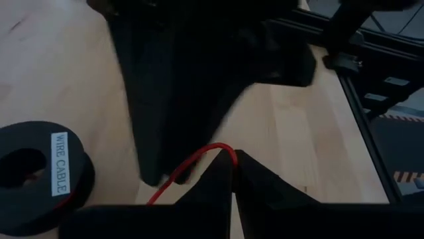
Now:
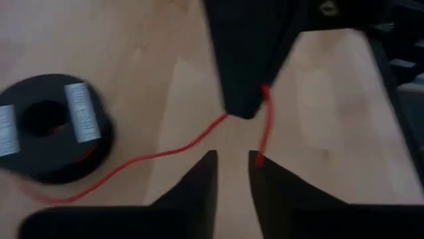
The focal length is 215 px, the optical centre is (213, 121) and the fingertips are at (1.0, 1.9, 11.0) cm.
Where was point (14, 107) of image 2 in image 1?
out of view
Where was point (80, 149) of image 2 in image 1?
[53, 201]
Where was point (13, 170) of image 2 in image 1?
out of view
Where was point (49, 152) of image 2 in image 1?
[22, 205]
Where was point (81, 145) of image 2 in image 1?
[54, 198]
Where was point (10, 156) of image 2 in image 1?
out of view
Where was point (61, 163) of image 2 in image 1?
[33, 216]
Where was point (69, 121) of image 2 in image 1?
[47, 170]
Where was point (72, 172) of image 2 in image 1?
[48, 221]
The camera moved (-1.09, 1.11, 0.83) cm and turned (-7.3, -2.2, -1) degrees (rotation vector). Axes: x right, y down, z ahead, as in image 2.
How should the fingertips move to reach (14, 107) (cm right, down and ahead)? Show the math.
In image 1: out of view, so can't triangulate
Estimated depth ~ 12.7 cm
Right of the camera = (x - centre x) * depth / focal length = (14 - 213) * 12.7 / 215 = -11.8 cm
Down from the camera = (y - centre y) * depth / focal length = (107 - 121) * 12.7 / 215 = -0.8 cm
Offset = (right, down, depth) - fingertips = (-11.8, -0.8, 12.7) - (1.0, 1.9, 11.0) = (-12.8, -2.7, 1.7) cm
Is that point where the fingertips would close? no
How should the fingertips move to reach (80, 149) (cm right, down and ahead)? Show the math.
In image 1: (53, 201)
Lens distortion: small, but the shift is too small to rely on once the turn is undone
Estimated depth ~ 12.3 cm
Right of the camera = (x - centre x) * depth / focal length = (80 - 213) * 12.3 / 215 = -7.6 cm
Down from the camera = (y - centre y) * depth / focal length = (149 - 121) * 12.3 / 215 = 1.6 cm
Offset = (right, down, depth) - fingertips = (-7.6, 1.6, 12.3) - (1.0, 1.9, 11.0) = (-8.6, -0.3, 1.3) cm
Is that point where the fingertips would close? no
